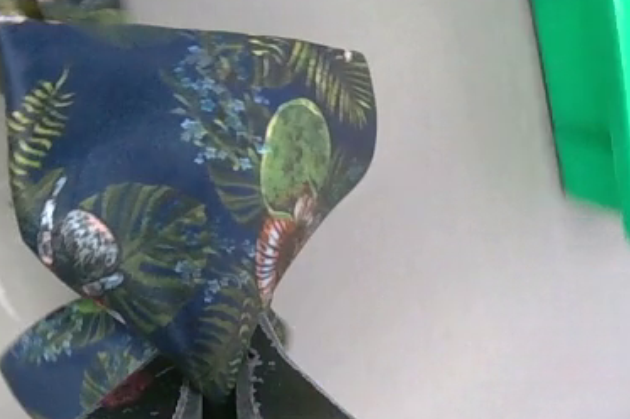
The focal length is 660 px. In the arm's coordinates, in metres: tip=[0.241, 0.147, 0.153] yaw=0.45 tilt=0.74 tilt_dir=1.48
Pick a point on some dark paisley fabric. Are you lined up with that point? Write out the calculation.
Dark paisley fabric: pixel (179, 157)
Spot straight below the gripper: (81, 190)
Gap right in the image ≈ -0.020 m (measured in the arm's xy plane; from this camera angle, the point appears right of the landing spot)
Gap up in the image ≈ 0.041 m
Image right, in the arm's axes = (cos(yaw), sin(yaw)) = (cos(0.45), sin(0.45)) = (0.900, 0.435)
Image up, in the arm's axes = (-sin(yaw), cos(yaw)) = (-0.435, 0.900)
Move = gap right × image right + gap up × image up = -0.020 × (0.900, 0.435) + 0.041 × (-0.435, 0.900) = (-0.036, 0.028) m
Goal = tip + move = (0.241, 0.147) + (-0.036, 0.028) = (0.205, 0.175) m
Distance to move = √((-0.036)² + 0.028²) = 0.046 m
Lined up (within 0.02 m)? 0.046 ≥ 0.02, so no
